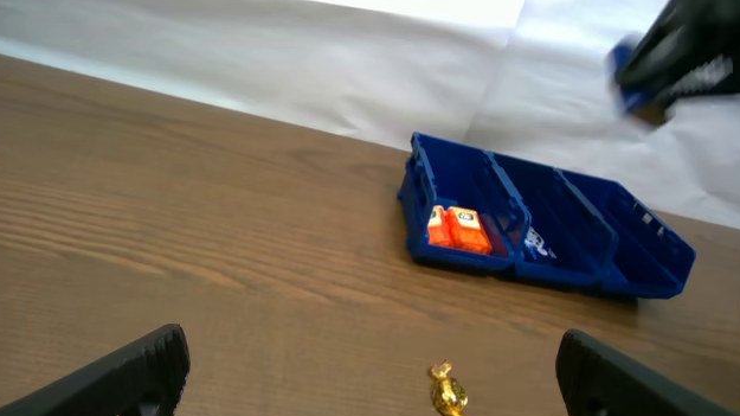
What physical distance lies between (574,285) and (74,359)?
43.5cm

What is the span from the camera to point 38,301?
0.256 meters

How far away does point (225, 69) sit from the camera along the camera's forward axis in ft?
1.859

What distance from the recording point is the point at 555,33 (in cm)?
53.1

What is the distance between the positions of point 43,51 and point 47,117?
0.190 meters

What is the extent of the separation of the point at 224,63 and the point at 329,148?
200mm

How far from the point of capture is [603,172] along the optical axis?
65.9 cm

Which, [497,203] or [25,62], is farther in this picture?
[25,62]

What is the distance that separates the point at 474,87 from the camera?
22.37 inches

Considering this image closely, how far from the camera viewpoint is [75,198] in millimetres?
344

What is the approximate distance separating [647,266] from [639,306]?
0.048m

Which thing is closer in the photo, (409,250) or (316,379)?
(316,379)

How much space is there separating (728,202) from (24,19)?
1.183 m

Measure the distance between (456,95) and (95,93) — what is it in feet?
1.683

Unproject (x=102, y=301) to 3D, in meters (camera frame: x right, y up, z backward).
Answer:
(-0.191, -0.067, -0.268)

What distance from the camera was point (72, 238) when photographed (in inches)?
12.07

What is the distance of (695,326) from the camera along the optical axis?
43.3cm

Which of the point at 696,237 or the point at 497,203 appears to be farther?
the point at 696,237

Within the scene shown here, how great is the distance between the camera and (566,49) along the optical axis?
54.2 centimetres

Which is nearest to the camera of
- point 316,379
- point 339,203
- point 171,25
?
point 316,379

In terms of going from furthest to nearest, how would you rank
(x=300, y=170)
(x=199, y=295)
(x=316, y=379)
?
(x=300, y=170) → (x=199, y=295) → (x=316, y=379)

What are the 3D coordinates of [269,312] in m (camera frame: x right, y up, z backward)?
(-0.079, -0.082, -0.299)

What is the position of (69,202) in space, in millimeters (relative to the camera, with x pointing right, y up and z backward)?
(-272, 5, -340)
